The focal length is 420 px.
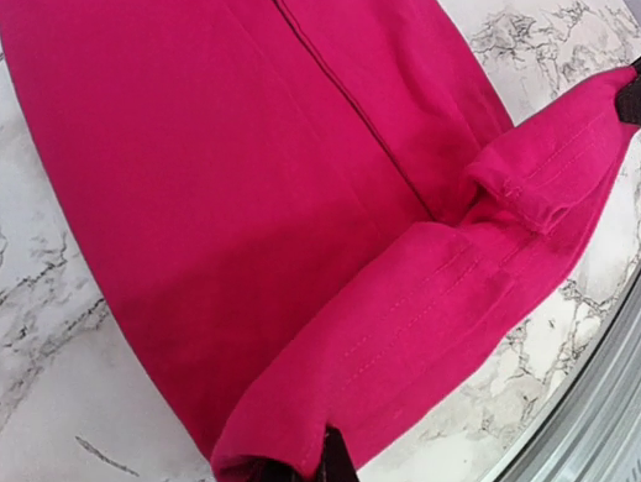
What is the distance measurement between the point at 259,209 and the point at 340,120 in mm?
59

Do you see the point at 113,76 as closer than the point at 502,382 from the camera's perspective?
Yes

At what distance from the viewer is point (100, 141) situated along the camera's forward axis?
14.8cm

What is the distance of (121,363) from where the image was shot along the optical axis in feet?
0.464

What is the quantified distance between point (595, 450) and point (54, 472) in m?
0.313

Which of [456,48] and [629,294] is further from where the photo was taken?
[629,294]

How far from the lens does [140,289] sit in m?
0.145

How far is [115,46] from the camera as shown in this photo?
155mm

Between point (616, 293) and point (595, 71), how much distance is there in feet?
0.669

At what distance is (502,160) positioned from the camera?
0.490 ft

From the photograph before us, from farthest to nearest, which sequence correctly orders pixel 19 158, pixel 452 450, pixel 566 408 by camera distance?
pixel 566 408 → pixel 452 450 → pixel 19 158

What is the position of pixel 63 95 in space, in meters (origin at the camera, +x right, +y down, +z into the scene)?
(-0.108, -0.061, 0.145)

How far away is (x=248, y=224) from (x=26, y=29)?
14.2cm

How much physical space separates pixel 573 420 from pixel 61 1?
370 millimetres

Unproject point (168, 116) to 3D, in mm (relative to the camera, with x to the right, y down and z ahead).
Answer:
(-62, -51, 159)

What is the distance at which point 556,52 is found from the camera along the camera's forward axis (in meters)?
0.283

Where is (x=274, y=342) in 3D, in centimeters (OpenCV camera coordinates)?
(-1.7, 3.9, 15.7)

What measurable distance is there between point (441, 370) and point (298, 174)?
0.316 ft

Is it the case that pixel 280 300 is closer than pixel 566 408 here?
Yes

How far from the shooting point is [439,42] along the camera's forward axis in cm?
21.4

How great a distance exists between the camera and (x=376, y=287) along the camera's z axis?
13.7 centimetres

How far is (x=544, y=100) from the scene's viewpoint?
25.9 centimetres

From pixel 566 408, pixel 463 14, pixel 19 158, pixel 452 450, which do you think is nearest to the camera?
pixel 19 158
